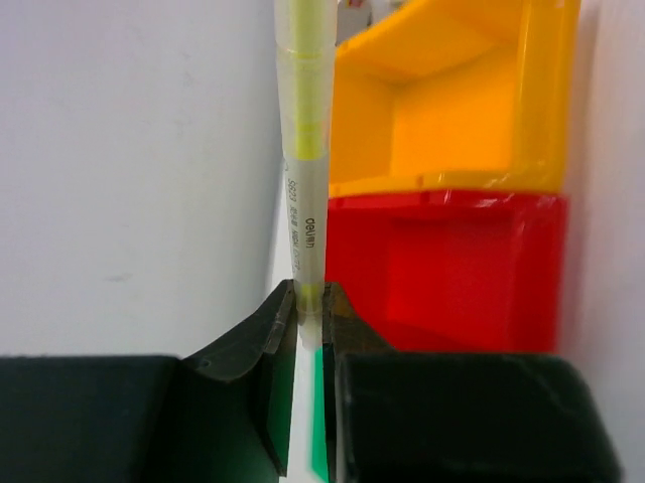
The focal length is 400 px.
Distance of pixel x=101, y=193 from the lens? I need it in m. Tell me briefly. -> From the lens, pixel x=101, y=193 is about 0.516 m away.
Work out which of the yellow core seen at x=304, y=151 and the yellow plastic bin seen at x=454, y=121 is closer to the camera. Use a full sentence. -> The yellow core seen at x=304, y=151 and the yellow plastic bin seen at x=454, y=121 differ in depth, and the closer of them is the yellow core.
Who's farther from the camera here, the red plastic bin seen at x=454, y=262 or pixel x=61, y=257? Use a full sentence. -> Of the red plastic bin seen at x=454, y=262 and pixel x=61, y=257, the more distant from the viewpoint is pixel x=61, y=257.
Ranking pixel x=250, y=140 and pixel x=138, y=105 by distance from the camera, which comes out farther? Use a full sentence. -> Of pixel x=250, y=140 and pixel x=138, y=105, the one with the larger depth is pixel x=250, y=140.
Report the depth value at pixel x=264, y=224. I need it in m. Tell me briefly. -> The range from the camera to pixel x=264, y=224 is 0.646 m.
